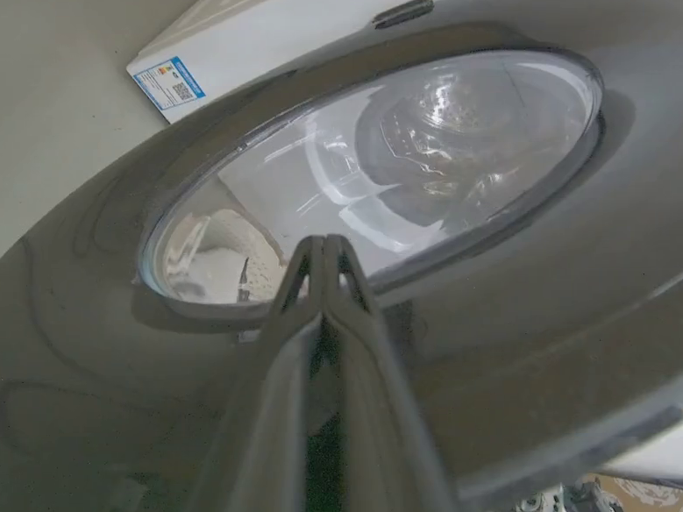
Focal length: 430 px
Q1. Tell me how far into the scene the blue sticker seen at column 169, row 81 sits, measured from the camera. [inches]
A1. 25.0 in.

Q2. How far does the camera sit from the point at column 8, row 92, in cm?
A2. 51.7 cm.

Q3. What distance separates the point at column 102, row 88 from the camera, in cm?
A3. 61.9 cm.

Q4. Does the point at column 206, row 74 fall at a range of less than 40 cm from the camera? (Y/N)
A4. N.

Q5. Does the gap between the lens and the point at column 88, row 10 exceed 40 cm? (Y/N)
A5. Y.

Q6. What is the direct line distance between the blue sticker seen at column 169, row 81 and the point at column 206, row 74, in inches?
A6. 3.1 in.

